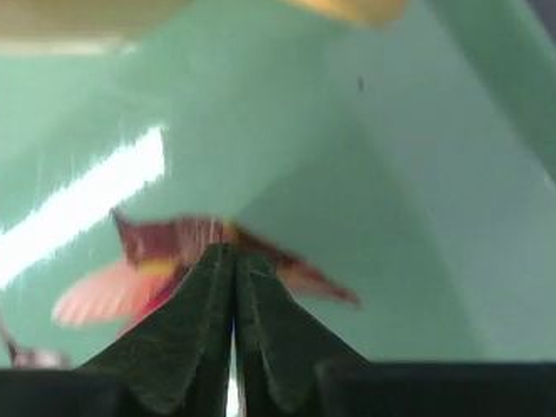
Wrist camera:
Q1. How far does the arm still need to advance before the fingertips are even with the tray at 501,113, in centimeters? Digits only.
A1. 2.4

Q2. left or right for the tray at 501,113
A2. right

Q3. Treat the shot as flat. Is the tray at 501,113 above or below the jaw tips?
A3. above

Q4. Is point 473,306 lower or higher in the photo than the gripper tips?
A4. lower

